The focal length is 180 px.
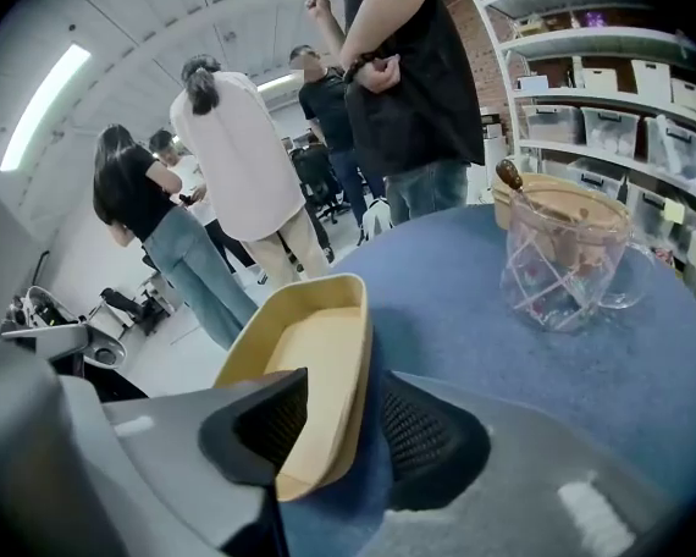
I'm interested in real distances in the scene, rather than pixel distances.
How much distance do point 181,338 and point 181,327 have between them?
0.228m

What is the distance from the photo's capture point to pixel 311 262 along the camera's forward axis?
908 millimetres

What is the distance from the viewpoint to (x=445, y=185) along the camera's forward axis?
42.5 centimetres

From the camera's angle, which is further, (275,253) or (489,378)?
(275,253)

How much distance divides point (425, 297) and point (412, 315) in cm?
2.5

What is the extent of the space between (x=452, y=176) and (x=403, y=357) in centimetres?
48.0

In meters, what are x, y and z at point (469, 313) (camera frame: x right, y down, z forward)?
(0.103, 0.029, 0.139)

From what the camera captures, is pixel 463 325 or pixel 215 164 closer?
pixel 463 325

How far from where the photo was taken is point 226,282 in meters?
0.893

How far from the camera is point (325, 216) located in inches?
111.72

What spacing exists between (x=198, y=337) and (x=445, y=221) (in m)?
2.246

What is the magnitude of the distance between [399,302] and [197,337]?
221.5 centimetres

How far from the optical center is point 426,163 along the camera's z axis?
0.393 meters

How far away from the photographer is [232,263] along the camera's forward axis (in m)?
1.577

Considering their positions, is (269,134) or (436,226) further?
(269,134)

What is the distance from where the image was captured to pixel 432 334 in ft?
0.458

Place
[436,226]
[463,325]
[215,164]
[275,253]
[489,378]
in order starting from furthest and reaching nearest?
[275,253], [215,164], [436,226], [463,325], [489,378]

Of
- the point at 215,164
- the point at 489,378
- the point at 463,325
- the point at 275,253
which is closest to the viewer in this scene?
the point at 489,378

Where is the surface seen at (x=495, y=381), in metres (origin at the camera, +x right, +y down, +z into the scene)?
(0.096, 0.066, 0.092)

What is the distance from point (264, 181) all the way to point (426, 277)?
673 mm

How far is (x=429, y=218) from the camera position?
0.983ft

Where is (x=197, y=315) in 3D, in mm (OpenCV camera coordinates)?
(-858, 208, 862)

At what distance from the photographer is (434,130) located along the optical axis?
332 mm
